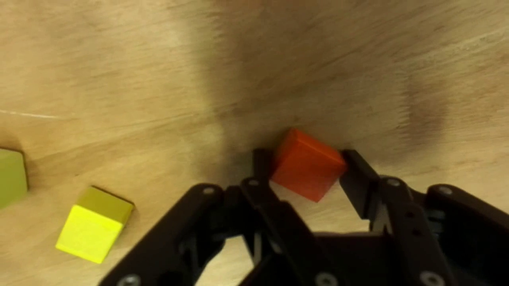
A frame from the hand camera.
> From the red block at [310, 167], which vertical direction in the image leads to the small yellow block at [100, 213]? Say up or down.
down
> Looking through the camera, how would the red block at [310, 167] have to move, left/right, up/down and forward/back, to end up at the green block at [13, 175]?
6.2 inches to the left, 0.2 inches down, 0.5 inches forward
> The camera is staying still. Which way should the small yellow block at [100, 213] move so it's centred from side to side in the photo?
right
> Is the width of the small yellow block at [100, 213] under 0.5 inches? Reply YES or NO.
NO
